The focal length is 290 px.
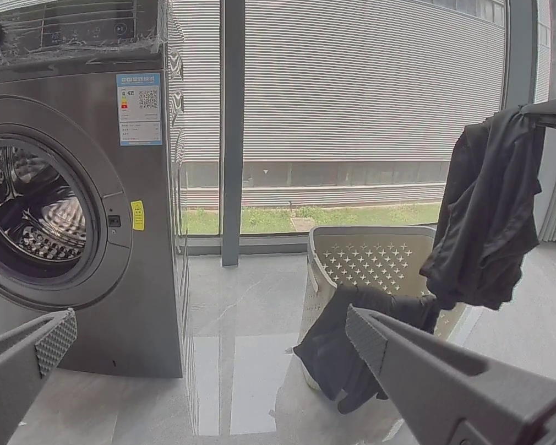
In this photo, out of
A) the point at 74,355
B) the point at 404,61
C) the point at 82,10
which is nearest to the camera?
the point at 82,10

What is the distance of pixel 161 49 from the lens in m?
0.333

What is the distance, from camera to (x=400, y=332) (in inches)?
3.40

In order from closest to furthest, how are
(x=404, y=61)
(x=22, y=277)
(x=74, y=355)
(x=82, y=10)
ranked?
(x=82, y=10), (x=22, y=277), (x=74, y=355), (x=404, y=61)

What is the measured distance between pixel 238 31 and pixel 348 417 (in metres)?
1.104

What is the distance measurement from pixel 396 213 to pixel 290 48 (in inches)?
36.71

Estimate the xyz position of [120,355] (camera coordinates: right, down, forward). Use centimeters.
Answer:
(-34.8, 32.9, 58.6)

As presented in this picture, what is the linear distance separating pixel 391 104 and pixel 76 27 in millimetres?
1194

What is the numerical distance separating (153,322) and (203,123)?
0.725 m

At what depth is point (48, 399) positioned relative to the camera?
511mm

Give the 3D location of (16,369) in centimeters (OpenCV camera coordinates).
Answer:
(-6.7, 4.5, 5.4)

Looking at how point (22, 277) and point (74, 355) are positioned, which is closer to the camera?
point (22, 277)

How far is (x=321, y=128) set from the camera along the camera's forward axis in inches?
44.48

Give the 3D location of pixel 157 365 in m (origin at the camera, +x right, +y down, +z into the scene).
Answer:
(-0.268, 0.357, 0.624)

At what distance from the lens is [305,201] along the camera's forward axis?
4.179ft

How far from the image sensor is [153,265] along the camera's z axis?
0.490 metres

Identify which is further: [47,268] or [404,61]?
[404,61]

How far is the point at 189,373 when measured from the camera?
2.294 feet

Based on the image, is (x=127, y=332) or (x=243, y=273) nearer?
(x=127, y=332)

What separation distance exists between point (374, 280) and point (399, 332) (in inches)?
31.80

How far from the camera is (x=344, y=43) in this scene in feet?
3.251

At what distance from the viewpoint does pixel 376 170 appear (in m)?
1.294

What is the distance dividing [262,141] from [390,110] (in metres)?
0.579
